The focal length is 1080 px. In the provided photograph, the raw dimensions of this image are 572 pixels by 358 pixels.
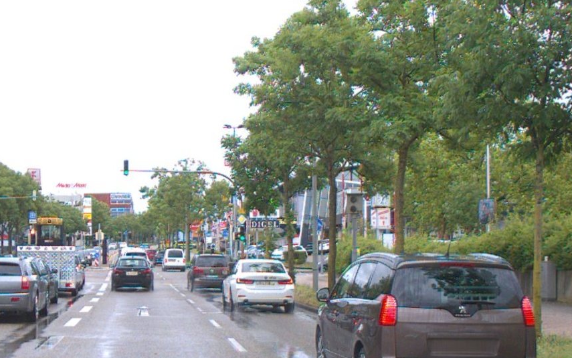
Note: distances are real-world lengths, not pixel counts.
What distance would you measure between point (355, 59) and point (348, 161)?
1013 cm

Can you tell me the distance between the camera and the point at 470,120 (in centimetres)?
1754

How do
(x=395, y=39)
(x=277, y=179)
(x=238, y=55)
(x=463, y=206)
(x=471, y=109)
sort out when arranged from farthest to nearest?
(x=463, y=206)
(x=277, y=179)
(x=238, y=55)
(x=395, y=39)
(x=471, y=109)

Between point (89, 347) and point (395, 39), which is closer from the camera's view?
point (89, 347)

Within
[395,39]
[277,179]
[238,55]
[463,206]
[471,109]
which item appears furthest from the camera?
[463,206]

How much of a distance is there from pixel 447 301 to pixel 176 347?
8244 mm

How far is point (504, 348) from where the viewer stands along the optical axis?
1076 cm

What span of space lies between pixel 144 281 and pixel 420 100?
900 inches

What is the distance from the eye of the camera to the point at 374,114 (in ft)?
78.7

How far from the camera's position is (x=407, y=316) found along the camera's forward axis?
1089 cm

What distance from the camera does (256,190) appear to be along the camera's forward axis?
168 feet

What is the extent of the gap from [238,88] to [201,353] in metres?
16.0

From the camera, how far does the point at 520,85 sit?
1590cm

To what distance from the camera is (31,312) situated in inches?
967

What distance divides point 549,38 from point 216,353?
6.77 metres

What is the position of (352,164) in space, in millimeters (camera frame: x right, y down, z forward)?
(2114, -424, 35016)

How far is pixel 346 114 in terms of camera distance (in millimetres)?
24040

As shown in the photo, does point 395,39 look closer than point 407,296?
No

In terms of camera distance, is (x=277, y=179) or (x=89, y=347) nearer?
(x=89, y=347)

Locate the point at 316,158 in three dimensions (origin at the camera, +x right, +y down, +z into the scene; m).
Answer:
(1.00, -0.65, 36.78)

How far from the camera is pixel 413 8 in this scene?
23.6 meters

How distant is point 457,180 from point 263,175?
24.1m

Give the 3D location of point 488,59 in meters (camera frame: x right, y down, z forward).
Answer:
(2.91, -1.63, 16.21)
